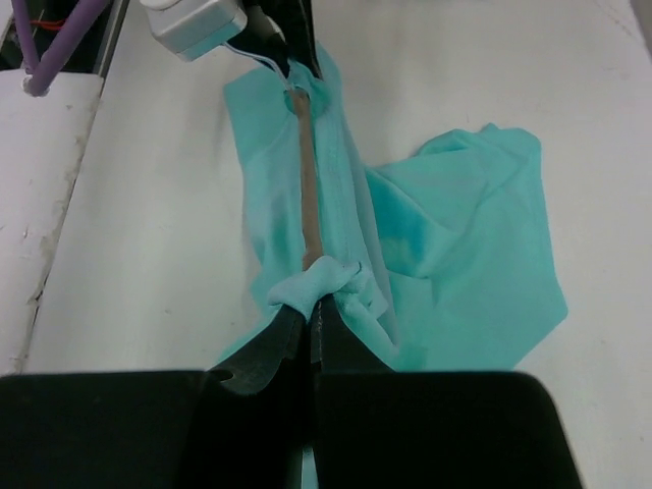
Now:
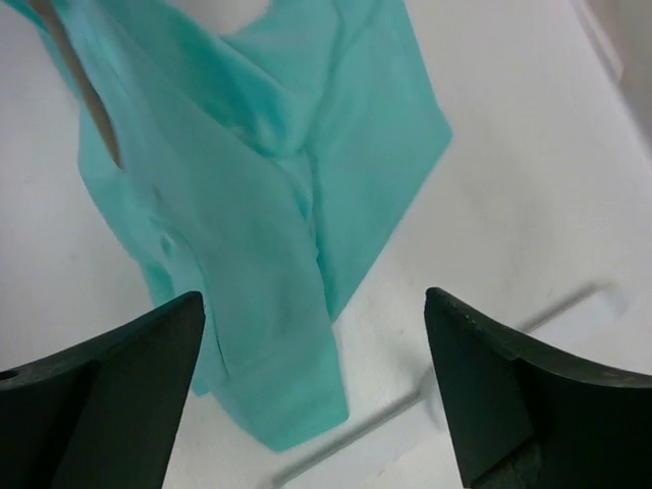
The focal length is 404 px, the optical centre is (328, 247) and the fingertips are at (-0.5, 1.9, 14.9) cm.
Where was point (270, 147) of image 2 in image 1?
[401, 266]
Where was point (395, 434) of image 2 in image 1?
out of view
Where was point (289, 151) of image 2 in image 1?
[418, 274]
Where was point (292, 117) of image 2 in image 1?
[431, 246]
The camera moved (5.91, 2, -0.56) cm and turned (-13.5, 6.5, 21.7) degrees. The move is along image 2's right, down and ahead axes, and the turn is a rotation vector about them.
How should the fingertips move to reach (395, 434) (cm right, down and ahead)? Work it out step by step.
In image 1: out of view, so can't triangulate
Estimated depth: about 35.0 cm
Right of the camera = (x - centre x) * depth / focal length = (395 - 328) * 35.0 / 404 = 5.8 cm
Down from the camera = (y - centre y) * depth / focal length = (434 - 247) * 35.0 / 404 = 16.2 cm
Offset = (right, down, depth) - fingertips = (5.8, 16.2, 35.0) - (-0.5, 1.9, 14.9) = (6.3, 14.3, 20.1) cm
Would the fingertips close on that exact spot? no
